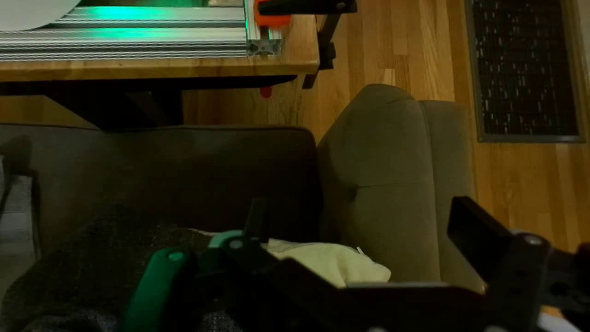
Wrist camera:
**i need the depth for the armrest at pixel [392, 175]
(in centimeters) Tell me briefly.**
The range from the camera to the armrest at pixel [392, 175] is 42.2 centimeters.

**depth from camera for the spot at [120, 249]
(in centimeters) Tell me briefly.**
Seen from the camera, the spot at [120, 249] lies at a depth of 47.4 centimeters.

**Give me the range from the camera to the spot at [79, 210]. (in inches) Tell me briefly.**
Relative to the camera, the spot at [79, 210] sits at a depth of 23.1 inches.

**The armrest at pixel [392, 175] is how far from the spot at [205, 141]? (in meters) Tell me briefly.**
The distance of the spot at [205, 141] from the armrest at pixel [392, 175] is about 0.378 meters.

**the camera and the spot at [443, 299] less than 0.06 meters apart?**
no

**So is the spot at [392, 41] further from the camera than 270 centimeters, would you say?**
no

